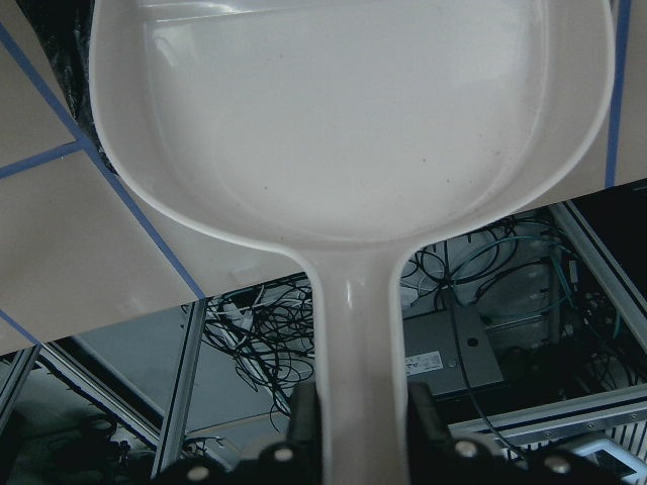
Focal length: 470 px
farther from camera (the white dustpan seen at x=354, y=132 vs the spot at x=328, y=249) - The white dustpan seen at x=354, y=132
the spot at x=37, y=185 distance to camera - 0.506m
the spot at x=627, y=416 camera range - 0.644m
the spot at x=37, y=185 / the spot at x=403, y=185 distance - 0.446m
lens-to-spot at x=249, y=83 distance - 0.242m
